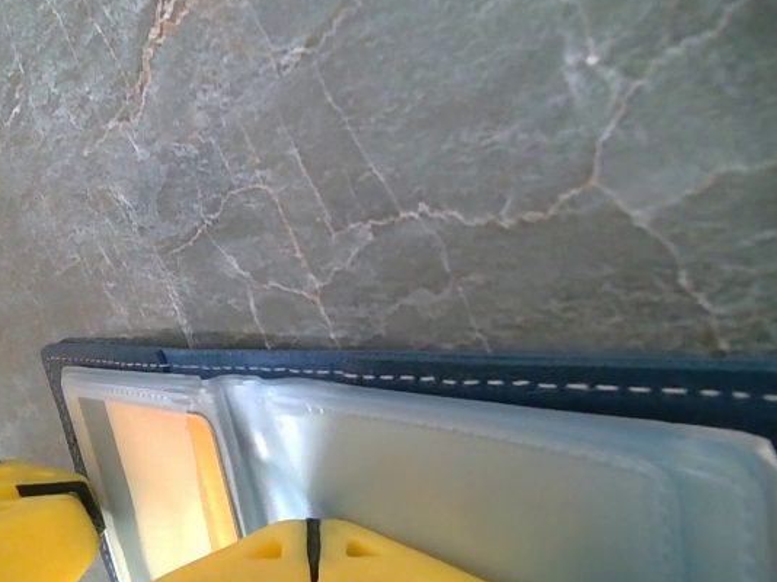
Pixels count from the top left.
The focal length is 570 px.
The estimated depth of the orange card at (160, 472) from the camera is 118 mm.
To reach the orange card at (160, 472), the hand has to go left.
